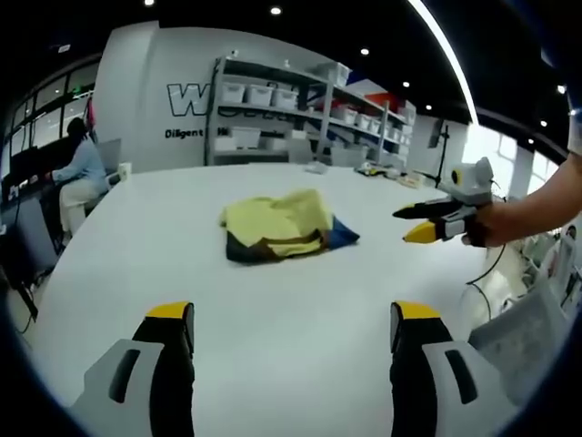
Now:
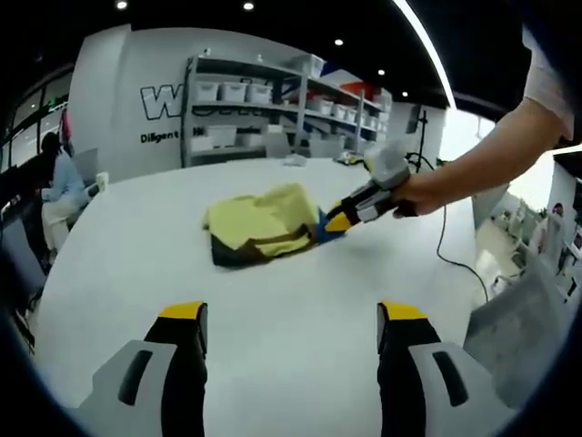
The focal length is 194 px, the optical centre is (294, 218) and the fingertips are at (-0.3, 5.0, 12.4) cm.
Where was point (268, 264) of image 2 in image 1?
[279, 263]
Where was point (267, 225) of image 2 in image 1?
[282, 227]
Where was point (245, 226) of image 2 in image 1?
[260, 226]
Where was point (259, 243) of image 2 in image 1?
[272, 243]
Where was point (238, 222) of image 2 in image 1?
[254, 222]
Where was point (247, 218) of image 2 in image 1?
[263, 219]
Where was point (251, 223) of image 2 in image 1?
[266, 224]
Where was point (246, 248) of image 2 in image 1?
[259, 247]
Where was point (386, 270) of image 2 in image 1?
[394, 279]
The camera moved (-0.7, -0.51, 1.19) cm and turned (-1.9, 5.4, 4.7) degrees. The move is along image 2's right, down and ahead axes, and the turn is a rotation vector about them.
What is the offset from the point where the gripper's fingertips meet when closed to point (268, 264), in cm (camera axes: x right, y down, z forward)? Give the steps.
Match in image 1: (279, 263)
Lens distortion: small
Without the rotation = (279, 263) rotated by (1.9, -5.4, -4.7) degrees = (264, 259)
Parallax in y = 259 − 264 = -5 px, too small to triangulate
Depth by eye ≈ 29.8 cm
Right of the camera ≈ -4.2 cm
Down from the camera ≈ 7.3 cm
Offset = (right, down, depth) − fingertips = (-4.2, 7.3, 29.8) − (-0.3, 5.0, 12.4) = (-3.9, 2.3, 17.4) cm
If I closed now, would that point be between the fingertips? no
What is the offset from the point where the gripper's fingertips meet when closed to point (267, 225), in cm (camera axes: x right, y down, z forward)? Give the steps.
Match in image 1: (282, 227)
Lens distortion: small
Without the rotation = (282, 227) rotated by (1.9, -5.4, -4.7) degrees = (264, 222)
Parallax in x = 264 − 267 = -3 px, too small to triangulate
Depth by eye ≈ 37.0 cm
Right of the camera = (x − centre x) × depth / focal length = (267 − 294) × 37.0 / 194 = -5.1 cm
Down from the camera = (y − centre y) × depth / focal length = (225 − 218) × 37.0 / 194 = 1.3 cm
Offset = (right, down, depth) − fingertips = (-5.1, 1.3, 37.0) − (-0.3, 5.0, 12.4) = (-4.8, -3.7, 24.6) cm
If I closed now, would that point be between the fingertips? no
